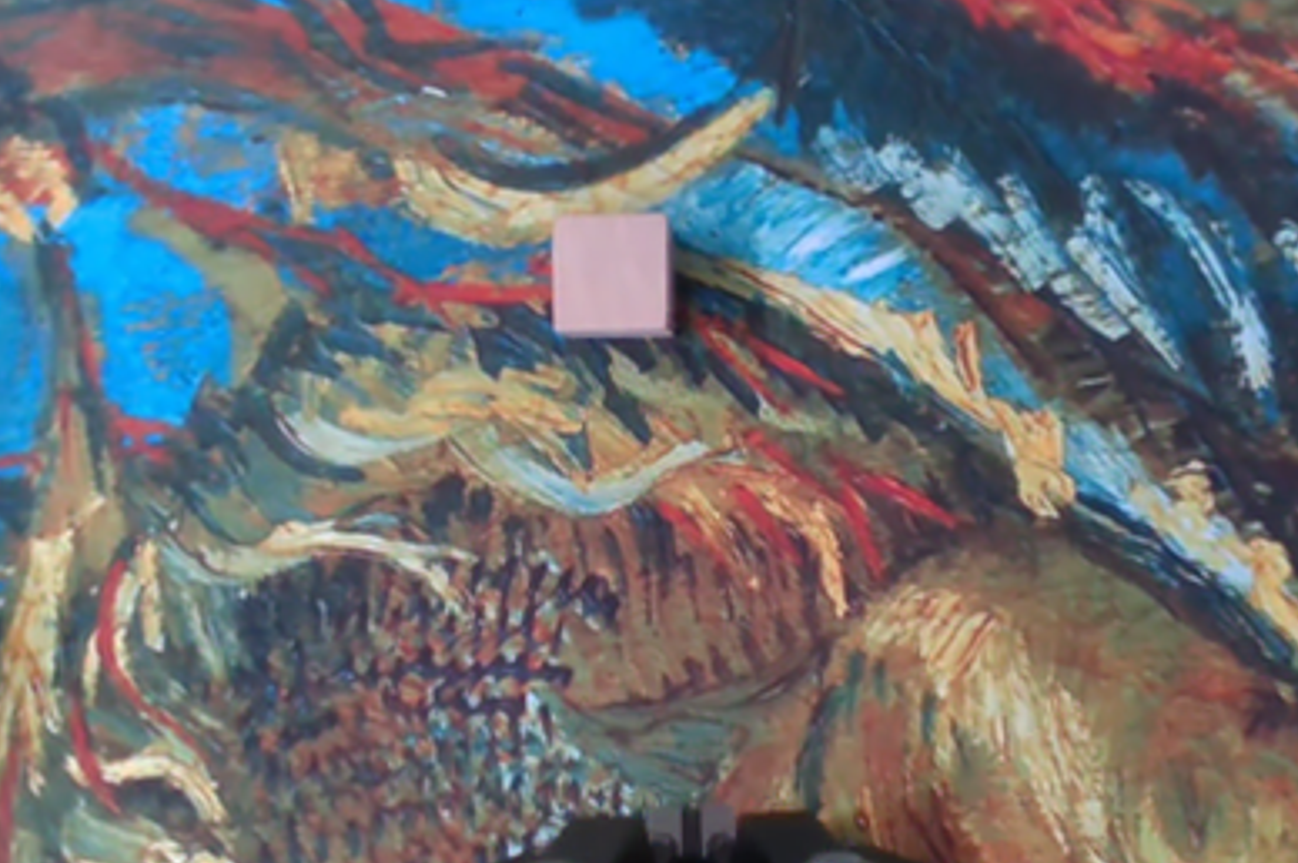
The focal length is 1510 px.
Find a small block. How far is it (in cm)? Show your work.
Location: (610, 245)
Opposite edges: (612, 215), (612, 336)
Apparent size = 336 - 215 = 121 px
Real size: about 3.1 cm
Depth = focal length * real size / apparent size = 1510 * 3.1 / 121 = 38.7 cm
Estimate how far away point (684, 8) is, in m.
0.41
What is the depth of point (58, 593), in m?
0.41
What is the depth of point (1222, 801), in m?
0.41
